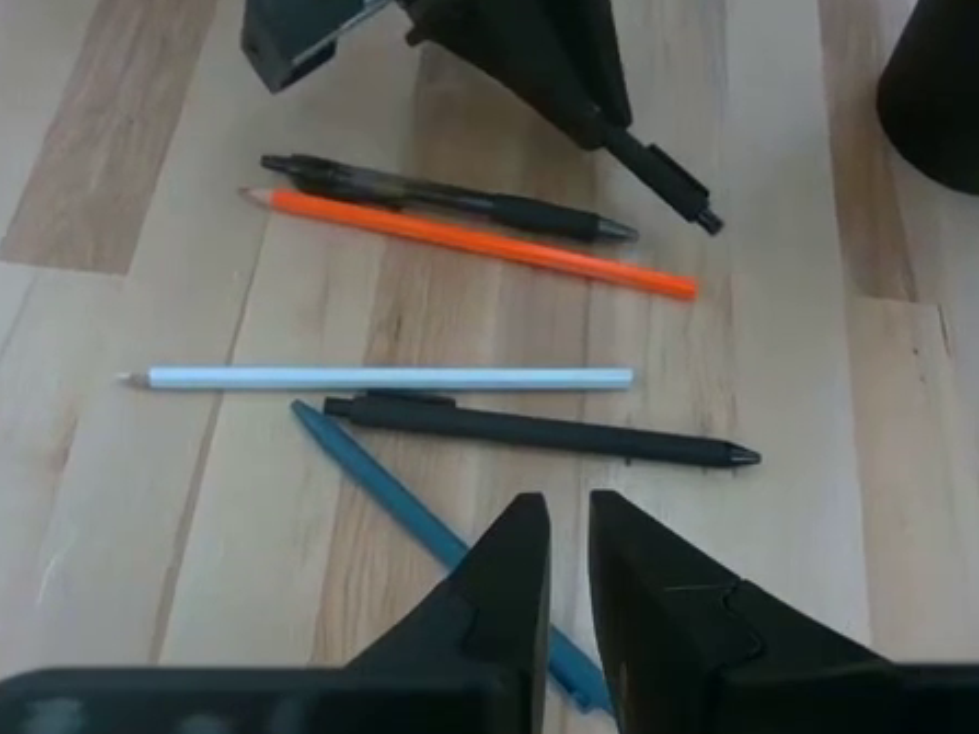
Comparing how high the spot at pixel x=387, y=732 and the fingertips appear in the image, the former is lower.
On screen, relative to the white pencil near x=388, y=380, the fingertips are lower.
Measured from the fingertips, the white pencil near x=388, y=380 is 14 cm away.
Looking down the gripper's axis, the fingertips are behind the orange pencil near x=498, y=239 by 17 cm.
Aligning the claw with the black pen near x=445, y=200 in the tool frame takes 3 cm to the left and 3 cm up.
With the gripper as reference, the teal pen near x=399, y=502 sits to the left.
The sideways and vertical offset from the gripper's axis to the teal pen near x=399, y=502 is 4 cm to the left and 6 cm down.
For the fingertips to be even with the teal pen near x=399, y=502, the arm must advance 10 cm.
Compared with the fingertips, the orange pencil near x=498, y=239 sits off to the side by 1 cm to the left.
